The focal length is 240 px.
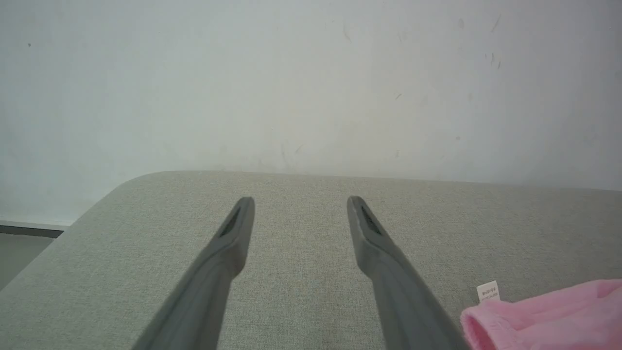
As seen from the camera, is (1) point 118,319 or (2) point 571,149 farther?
(2) point 571,149

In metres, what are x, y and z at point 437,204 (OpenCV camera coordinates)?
(0.194, 0.050, 0.363)

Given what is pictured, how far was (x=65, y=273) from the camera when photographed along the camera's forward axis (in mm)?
252

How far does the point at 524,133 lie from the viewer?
1.689 feet

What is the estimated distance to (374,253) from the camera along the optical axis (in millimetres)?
75

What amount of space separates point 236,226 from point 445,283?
24.0 centimetres

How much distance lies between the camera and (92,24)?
0.436 meters

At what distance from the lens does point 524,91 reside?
46.7cm

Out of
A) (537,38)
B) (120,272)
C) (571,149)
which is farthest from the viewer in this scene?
(571,149)

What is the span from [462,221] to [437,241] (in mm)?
68

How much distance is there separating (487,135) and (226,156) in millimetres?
599

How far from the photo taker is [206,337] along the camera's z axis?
0.060m

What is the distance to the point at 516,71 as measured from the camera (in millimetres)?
448

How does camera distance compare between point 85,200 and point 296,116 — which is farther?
point 85,200

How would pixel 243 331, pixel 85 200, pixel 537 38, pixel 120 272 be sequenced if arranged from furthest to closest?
pixel 85 200 → pixel 537 38 → pixel 120 272 → pixel 243 331

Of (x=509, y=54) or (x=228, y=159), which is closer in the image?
(x=509, y=54)

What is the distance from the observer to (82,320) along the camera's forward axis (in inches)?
8.11

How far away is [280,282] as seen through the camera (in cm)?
23.9

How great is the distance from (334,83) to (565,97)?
480 mm

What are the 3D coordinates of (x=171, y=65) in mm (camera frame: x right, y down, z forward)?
(-275, -213, 476)

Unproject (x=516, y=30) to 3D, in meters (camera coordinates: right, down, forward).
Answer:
(0.374, -0.255, 0.412)

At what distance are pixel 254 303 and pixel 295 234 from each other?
0.311 feet

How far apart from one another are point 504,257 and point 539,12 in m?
0.439
